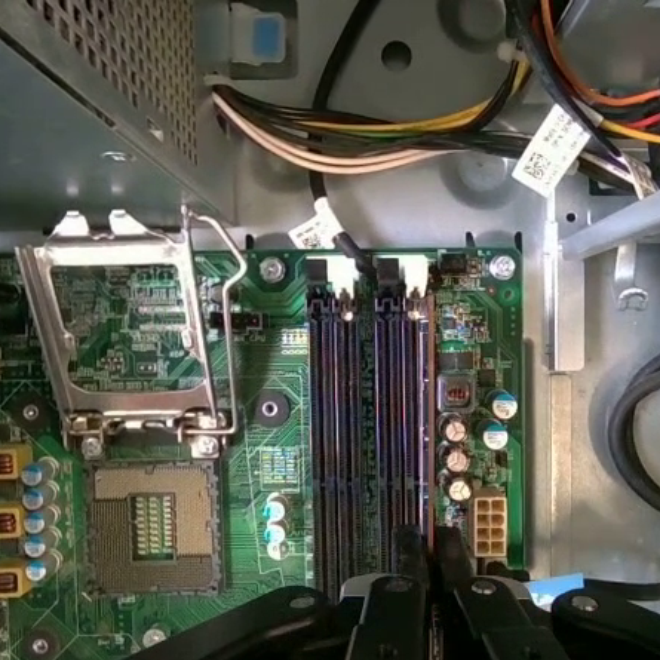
<question>Tell me how far into the scene the socket sits, measured from the camera.</question>
<answer>About 0.183 metres</answer>
<question>Tell me how far into the scene the ram sits, measured from the camera.</question>
<answer>About 0.176 metres</answer>
<question>Find the distance between the ram at (424, 429) and the socket at (152, 519).</question>
<answer>About 0.090 metres</answer>
<question>Check whether the socket measures more than 0.02 metres from side to side. Reply YES or NO.</question>
<answer>YES</answer>
